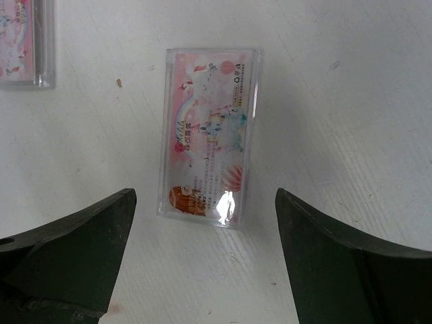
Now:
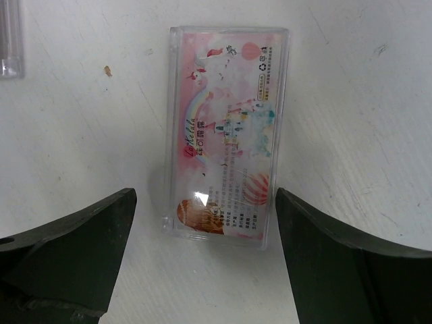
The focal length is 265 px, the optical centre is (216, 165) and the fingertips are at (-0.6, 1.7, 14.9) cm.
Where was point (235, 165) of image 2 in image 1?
[215, 158]
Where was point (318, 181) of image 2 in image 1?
[286, 173]
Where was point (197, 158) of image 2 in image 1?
[185, 152]
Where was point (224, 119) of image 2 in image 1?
[206, 121]
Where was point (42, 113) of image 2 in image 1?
[67, 117]
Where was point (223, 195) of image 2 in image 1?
[205, 183]
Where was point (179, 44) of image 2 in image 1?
[173, 62]
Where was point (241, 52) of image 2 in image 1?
[220, 68]
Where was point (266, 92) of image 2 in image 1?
[240, 100]
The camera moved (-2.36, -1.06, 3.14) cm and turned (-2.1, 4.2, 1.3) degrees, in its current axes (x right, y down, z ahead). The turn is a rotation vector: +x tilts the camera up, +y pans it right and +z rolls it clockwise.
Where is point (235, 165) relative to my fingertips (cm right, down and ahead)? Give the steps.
Same point in image 1: (215, 158)
Lens distortion: small
Corrected for the turn = (215, 158) rotated by (2.1, -4.2, -1.3) degrees = (195, 148)
Parallax in x = 195 − 235 = -40 px
Pixels from centre = 195 − 216 = -21 px
Depth = (focal length × move right − pixels from centre × move ahead) ÷ parallax = (265 × (-2.36) − (-21) × 3.14) ÷ (-40) = (-625.4 − (-65.94)) ÷ (-40) = -559.46 ÷ (-40) = 14.0 cm
Right of the camera = (x − centre x) × depth ÷ focal length = (235 − 216) × 14.0 ÷ 265 = 1.0 cm
Down from the camera = (y − centre y) × depth ÷ focal length = (165 − 165) × 14.0 ÷ 265 = 0.0 cm
Offset = (right, down, depth) − fingertips = (1.0, 0.0, 14.0) − (-0.6, 1.7, 14.9) = (1.6, -1.7, -0.9) cm
Is that point where the fingertips would close? no
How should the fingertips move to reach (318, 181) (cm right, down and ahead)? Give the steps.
Same point in image 1: (286, 173)
Lens distortion: small
Corrected for the turn = (286, 173) rotated by (2.1, -4.2, -1.3) degrees = (266, 162)
Parallax in x = 266 − 318 = -52 px
Pixels from centre = 266 − 216 = 50 px
Depth = (focal length × move right − pixels from centre × move ahead) ÷ parallax = (265 × (-2.36) − 50 × 3.14) ÷ (-52) = (-625.4 − 157) ÷ (-52) = -782.4 ÷ (-52) = 15.0 cm
Right of the camera = (x − centre x) × depth ÷ focal length = (318 − 216) × 15.0 ÷ 265 = 5.8 cm
Down from the camera = (y − centre y) × depth ÷ focal length = (181 − 165) × 15.0 ÷ 265 = 0.9 cm
Offset = (right, down, depth) − fingertips = (5.8, 0.9, 15.0) − (-0.6, 1.7, 14.9) = (6.4, -0.8, 0.1) cm
Is that point where the fingertips would close? no
